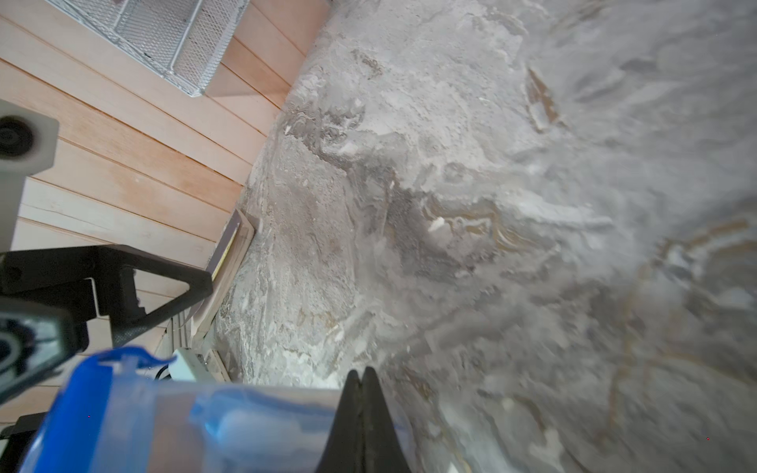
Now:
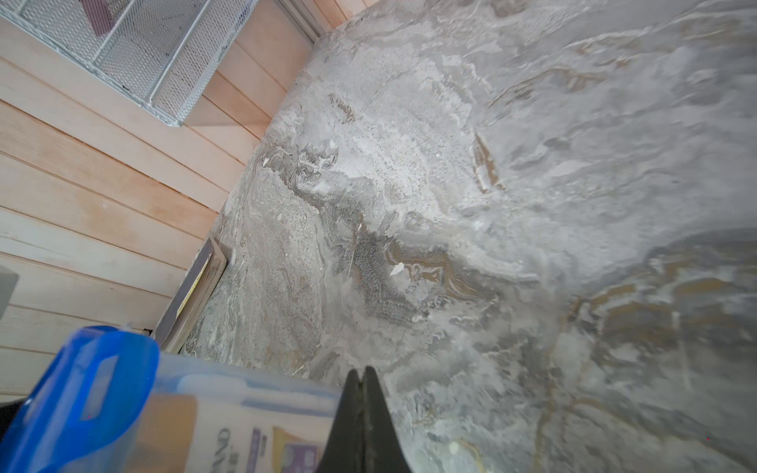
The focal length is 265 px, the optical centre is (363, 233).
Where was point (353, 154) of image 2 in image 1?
[381, 110]
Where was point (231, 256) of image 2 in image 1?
[258, 225]
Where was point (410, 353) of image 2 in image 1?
[454, 309]
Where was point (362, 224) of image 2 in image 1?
[395, 181]
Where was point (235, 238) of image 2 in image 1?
[262, 207]
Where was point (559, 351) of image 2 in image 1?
[641, 301]
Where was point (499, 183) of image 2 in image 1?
[560, 120]
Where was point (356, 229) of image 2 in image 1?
[388, 187]
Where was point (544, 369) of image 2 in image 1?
[620, 320]
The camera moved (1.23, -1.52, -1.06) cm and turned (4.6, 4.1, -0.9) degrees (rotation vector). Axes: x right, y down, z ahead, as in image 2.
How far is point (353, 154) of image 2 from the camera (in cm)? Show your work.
Match in image 1: (381, 110)
Lens distortion: small, but non-square pixels can throw off triangulation
Depth by eye ~ 30.9 cm
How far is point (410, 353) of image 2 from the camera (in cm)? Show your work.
Match in image 1: (454, 309)
Lens distortion: small, but non-square pixels can throw off triangulation
Depth by eye ~ 16.7 cm
